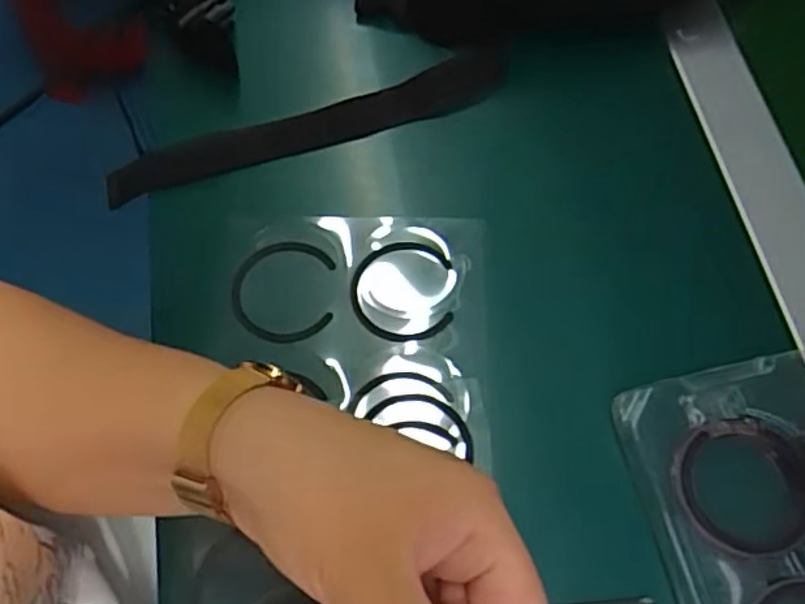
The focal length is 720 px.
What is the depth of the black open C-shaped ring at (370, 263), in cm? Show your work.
Endpoints: (352, 277), (449, 277)
Real size ≈ 4.8 cm
Size in the image = 449 − 352 = 97 px
Distance = focal length × real size / size in the image = 720 × 4.8 / 97 = 35.6 cm
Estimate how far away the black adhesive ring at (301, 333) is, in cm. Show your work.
Endpoints: (233, 313), (332, 313)
Real size ≈ 4.8 cm
Size in the image = 332 − 233 = 99 px
Distance = focal length × real size / size in the image = 720 × 4.8 / 99 = 34.9 cm
